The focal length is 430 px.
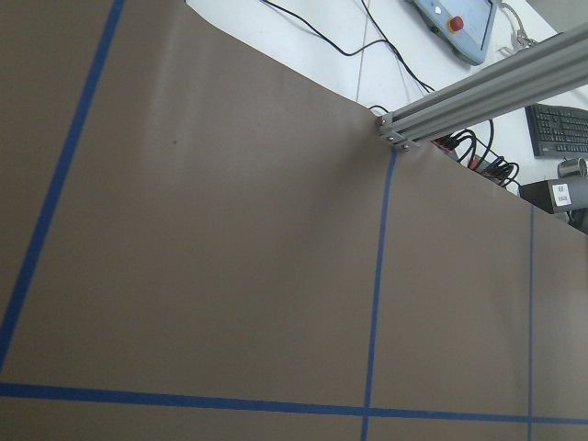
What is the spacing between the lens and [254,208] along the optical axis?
18.96 inches

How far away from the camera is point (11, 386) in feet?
1.093

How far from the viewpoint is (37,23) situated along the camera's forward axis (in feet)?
1.251

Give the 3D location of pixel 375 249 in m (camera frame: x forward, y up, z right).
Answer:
(0.580, -0.037, 0.110)

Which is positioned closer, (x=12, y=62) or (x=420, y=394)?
(x=12, y=62)

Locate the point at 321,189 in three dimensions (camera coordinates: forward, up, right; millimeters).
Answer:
(540, 41, 34)

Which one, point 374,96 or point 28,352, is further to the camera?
point 374,96

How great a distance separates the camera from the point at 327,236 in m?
0.535

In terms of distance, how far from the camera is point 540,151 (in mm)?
1083

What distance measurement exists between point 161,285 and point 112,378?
0.090m

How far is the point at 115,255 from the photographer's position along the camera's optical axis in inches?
15.40

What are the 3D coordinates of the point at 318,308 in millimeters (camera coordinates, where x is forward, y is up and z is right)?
(512, -103, 29)

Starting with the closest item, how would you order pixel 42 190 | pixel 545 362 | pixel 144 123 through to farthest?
pixel 42 190, pixel 144 123, pixel 545 362

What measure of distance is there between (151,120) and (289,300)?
245 mm

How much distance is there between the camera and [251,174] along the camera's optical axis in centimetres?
48.5

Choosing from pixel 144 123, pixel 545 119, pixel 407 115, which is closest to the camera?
pixel 144 123

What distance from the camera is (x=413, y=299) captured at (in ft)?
1.998

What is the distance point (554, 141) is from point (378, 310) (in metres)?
0.876

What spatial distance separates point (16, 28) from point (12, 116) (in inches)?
3.20

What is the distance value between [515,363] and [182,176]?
64.6cm

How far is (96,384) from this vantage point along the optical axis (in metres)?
0.367

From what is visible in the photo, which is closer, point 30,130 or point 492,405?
point 30,130

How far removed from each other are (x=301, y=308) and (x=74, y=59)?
0.346 metres
